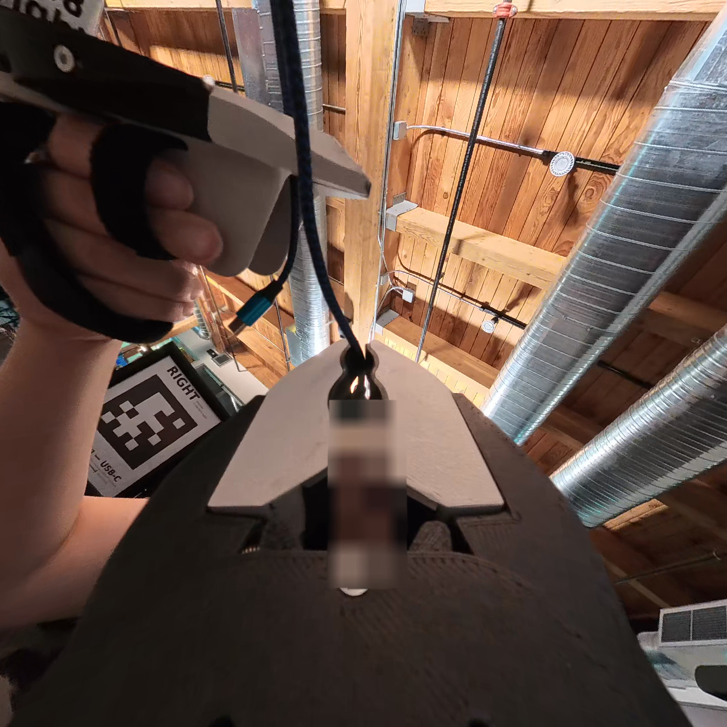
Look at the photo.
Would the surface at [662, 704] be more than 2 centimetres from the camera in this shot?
yes

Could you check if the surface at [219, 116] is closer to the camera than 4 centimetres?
no

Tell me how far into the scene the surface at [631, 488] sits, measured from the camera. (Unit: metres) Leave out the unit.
2.000

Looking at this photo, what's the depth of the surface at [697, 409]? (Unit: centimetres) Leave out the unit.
154.4

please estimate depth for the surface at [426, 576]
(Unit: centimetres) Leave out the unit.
5.0

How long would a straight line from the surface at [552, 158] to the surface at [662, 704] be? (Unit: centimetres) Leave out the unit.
260.1

